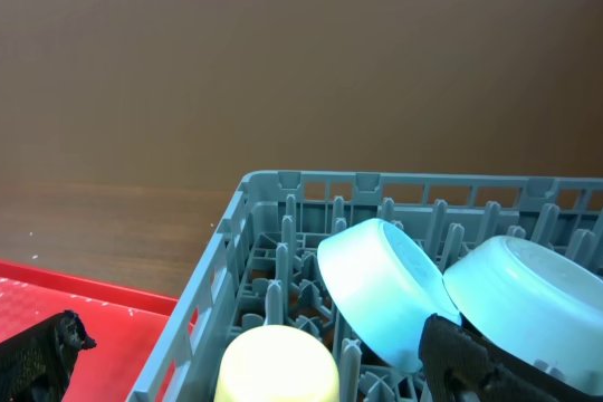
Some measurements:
Q: Let me know the depth of the grey rack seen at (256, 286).
A: about 0.373 m
Q: Which way, and how far, should the hand shift sideways to be centered on the grey rack?
A: right: 0.006 m
